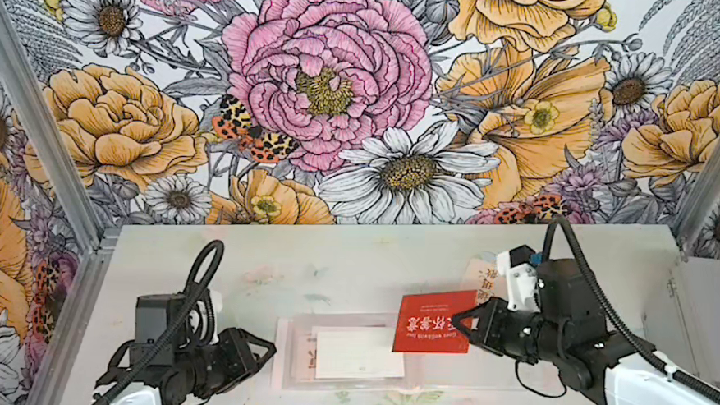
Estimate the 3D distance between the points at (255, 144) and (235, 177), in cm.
9.6
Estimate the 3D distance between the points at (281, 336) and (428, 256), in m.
0.335
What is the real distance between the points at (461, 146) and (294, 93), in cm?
31.1
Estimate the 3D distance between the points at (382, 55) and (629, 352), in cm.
61.6
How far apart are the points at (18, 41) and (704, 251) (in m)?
1.274
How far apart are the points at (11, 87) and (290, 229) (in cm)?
53.4
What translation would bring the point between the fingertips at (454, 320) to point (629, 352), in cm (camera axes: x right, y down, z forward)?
14.6, 2.1, -24.3
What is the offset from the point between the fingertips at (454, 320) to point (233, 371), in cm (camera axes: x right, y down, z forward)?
-29.7, 6.2, -8.1
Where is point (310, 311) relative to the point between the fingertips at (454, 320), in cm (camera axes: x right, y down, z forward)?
-22.5, -0.4, 22.8
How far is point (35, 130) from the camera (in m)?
1.059
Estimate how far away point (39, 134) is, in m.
1.065
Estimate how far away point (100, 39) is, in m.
0.970
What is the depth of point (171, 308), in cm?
73.0
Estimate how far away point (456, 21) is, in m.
0.956
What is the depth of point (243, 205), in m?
1.239
